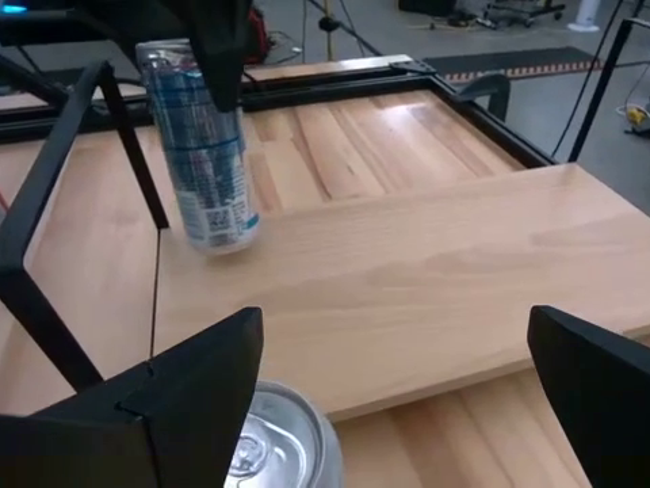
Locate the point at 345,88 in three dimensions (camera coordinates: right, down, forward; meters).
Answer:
(0.034, -0.242, 0.688)

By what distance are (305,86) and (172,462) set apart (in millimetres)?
693

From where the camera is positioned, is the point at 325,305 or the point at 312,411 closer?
the point at 312,411

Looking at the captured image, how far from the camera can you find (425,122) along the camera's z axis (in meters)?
0.615

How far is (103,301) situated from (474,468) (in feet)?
1.002

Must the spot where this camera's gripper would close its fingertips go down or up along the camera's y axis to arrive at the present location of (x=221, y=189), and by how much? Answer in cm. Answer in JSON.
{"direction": "up", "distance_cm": 5.6}

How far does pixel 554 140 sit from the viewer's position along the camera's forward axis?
226.5 centimetres

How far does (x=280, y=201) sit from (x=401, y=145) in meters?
0.188

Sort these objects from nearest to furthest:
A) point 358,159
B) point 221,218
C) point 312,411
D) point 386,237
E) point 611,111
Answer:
1. point 312,411
2. point 221,218
3. point 386,237
4. point 358,159
5. point 611,111

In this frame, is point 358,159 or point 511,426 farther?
point 358,159

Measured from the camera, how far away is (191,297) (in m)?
0.313

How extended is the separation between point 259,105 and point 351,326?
0.469 metres

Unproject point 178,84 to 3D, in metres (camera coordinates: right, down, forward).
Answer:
(-0.085, -0.093, 0.265)

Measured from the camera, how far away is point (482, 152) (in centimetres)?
54.2

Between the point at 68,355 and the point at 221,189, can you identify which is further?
the point at 221,189

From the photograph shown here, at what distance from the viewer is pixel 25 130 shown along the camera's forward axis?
0.604m

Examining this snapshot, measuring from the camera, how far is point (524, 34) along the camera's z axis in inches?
148.02

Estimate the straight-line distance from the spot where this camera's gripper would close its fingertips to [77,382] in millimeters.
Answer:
134

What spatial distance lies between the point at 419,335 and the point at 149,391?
232mm

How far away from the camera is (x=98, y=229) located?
0.449m

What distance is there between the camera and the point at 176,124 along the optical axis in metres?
0.276

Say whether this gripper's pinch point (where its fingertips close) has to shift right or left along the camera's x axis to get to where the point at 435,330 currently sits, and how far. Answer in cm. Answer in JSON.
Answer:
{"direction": "right", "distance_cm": 5.3}

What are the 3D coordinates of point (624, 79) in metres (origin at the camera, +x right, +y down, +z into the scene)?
(2.155, -1.184, 2.981)

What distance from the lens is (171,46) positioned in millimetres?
275

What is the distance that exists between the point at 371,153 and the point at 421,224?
0.689 ft

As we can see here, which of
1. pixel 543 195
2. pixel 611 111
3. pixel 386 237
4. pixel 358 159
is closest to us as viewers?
pixel 386 237

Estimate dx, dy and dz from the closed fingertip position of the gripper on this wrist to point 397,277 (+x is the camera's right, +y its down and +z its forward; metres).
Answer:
(0.034, 0.005, 0.212)
